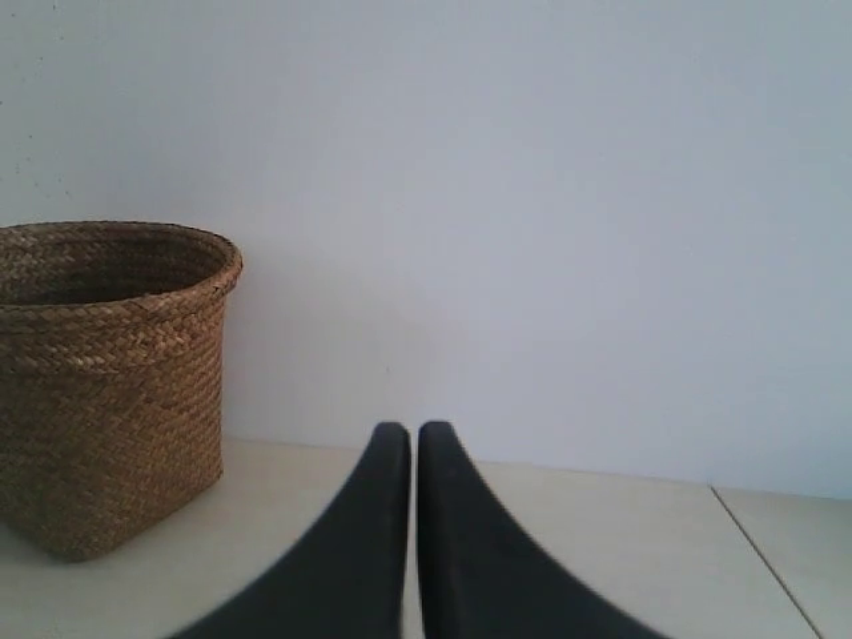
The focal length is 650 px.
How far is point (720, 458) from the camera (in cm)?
74.1
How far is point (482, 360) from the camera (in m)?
0.71
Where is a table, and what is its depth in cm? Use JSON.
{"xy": [766, 561], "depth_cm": 63.8}
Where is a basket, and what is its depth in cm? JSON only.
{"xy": [107, 380], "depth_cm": 49.1}
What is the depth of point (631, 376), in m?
0.71
